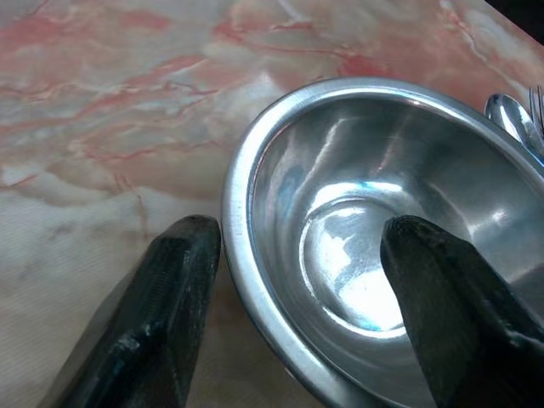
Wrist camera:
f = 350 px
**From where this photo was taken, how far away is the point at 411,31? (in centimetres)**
24.0 centimetres

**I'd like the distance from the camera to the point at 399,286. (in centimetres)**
9.3 centimetres

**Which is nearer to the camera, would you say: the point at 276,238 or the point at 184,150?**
the point at 276,238

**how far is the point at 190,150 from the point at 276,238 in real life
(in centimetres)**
5.8 centimetres

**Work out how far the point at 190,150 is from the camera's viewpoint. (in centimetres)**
15.3 centimetres

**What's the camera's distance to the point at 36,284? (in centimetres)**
11.3 centimetres

